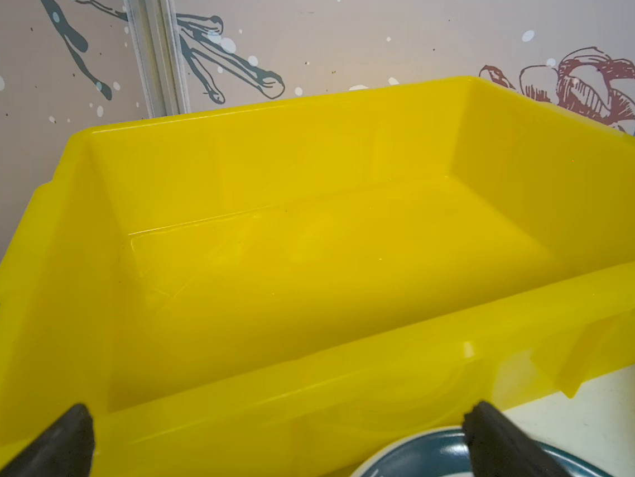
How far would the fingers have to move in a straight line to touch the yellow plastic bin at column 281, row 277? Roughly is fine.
19 cm
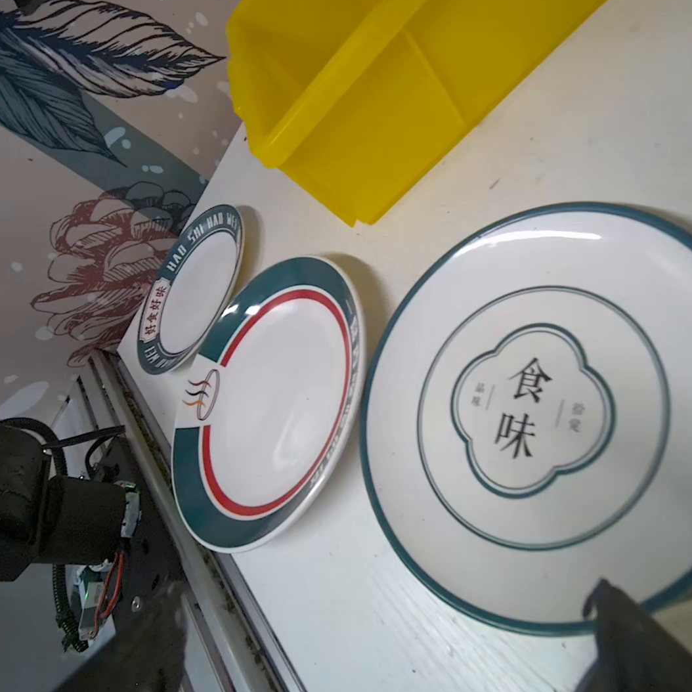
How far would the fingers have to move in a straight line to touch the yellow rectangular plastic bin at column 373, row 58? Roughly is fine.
25 cm
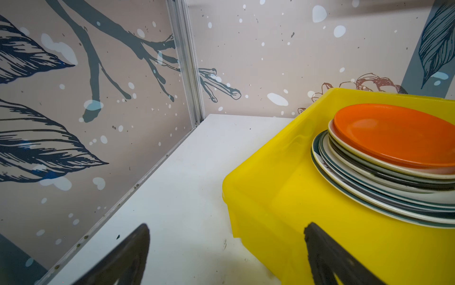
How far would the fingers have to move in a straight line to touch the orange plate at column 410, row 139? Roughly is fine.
29 cm
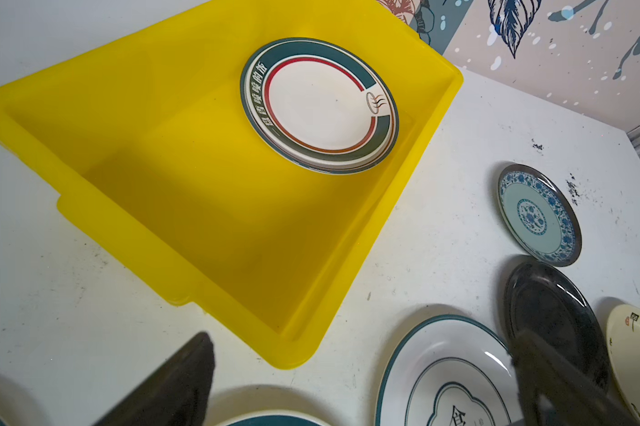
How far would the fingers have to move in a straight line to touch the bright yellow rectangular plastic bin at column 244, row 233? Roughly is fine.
23 cm
